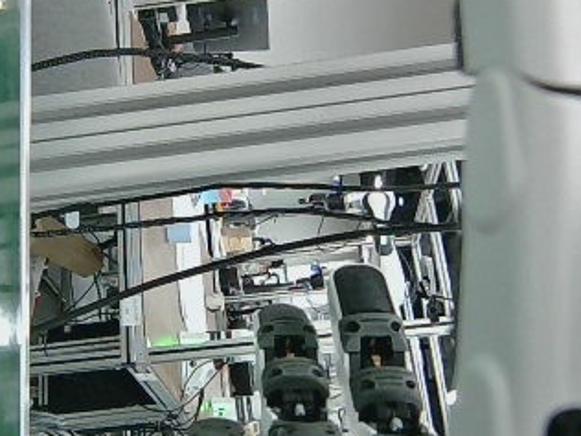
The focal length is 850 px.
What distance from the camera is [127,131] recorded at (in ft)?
1.564

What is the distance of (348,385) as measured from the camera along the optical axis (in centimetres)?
24.0

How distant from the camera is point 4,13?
12.78 inches

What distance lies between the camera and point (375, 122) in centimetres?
48.0

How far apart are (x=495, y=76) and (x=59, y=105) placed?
1.437ft

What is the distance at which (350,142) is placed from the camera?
1.562ft

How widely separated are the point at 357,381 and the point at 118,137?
0.972 ft

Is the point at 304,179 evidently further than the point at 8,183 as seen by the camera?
Yes

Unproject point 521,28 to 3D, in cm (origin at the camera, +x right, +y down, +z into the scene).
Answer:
(2.0, -1.6, 7.7)

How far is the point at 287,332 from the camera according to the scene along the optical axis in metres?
0.252

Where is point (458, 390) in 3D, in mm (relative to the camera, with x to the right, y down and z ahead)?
(15, 15, 76)

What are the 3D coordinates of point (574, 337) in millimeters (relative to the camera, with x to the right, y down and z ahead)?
(22, 9, 69)

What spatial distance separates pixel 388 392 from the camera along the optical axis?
22.1 cm

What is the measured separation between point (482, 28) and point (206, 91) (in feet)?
1.354

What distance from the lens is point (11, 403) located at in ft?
0.927

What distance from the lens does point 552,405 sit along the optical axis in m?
0.068

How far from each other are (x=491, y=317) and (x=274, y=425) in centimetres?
14.5
